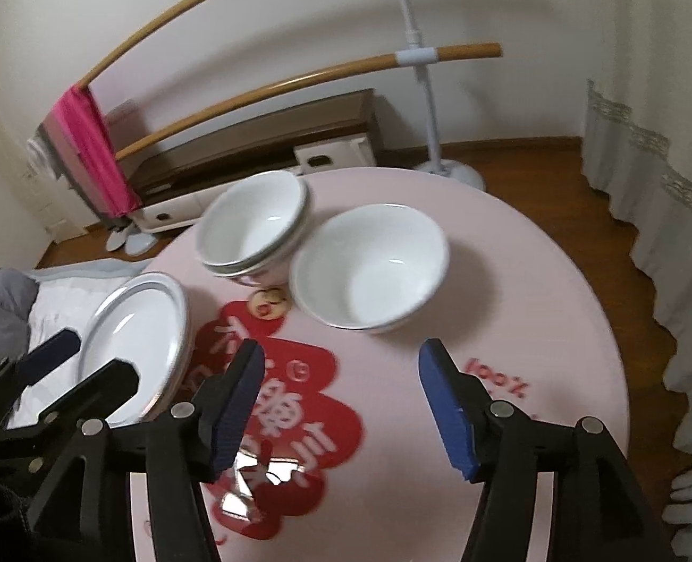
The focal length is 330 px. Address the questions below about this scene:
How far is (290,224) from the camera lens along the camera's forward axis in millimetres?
239

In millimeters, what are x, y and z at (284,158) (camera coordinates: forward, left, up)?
(1163, 234, 463)

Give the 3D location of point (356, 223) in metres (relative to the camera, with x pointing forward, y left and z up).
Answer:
(0.246, -0.008, 0.043)

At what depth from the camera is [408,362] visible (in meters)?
0.219

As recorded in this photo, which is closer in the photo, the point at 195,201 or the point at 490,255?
the point at 490,255

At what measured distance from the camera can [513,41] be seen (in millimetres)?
844

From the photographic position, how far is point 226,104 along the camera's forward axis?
0.969 meters

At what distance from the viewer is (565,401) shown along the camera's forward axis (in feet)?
0.545

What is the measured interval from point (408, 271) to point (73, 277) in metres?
1.167

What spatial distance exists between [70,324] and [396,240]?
0.943m

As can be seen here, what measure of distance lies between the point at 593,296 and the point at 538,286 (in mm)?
48

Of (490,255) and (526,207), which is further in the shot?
(526,207)

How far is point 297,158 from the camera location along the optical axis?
1.110 m

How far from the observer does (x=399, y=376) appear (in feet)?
0.705

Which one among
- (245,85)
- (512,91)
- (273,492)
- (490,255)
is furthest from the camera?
(245,85)

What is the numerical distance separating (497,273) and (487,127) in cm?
124.5

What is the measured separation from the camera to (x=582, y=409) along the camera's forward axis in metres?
0.158

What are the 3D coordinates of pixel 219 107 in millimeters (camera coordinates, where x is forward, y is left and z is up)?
(979, 446, 608)

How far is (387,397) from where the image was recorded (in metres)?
0.209

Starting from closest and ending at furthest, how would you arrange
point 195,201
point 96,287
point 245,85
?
point 96,287 → point 245,85 → point 195,201

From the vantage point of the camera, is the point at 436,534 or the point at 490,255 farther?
the point at 490,255

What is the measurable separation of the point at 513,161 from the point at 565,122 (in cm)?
32.7

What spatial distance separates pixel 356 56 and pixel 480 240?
3.695 feet
